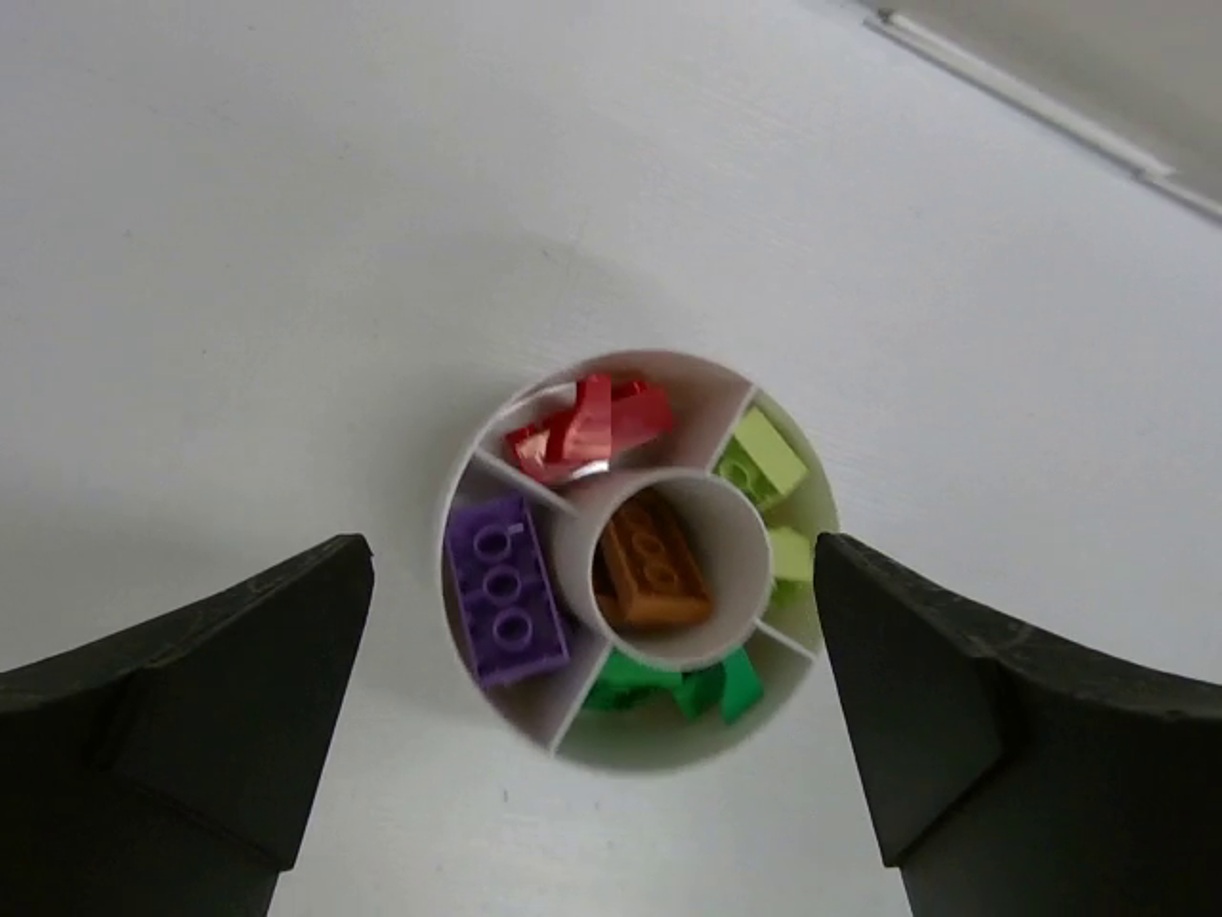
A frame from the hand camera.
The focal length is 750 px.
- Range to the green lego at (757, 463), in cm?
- I'd say 27.0 cm.
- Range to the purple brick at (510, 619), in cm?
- I'd say 25.9 cm.
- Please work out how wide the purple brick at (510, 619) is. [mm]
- Somewhere near 32 mm.
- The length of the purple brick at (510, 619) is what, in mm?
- It comes to about 63 mm.
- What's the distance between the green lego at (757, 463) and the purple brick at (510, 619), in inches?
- Close to 4.1 in.
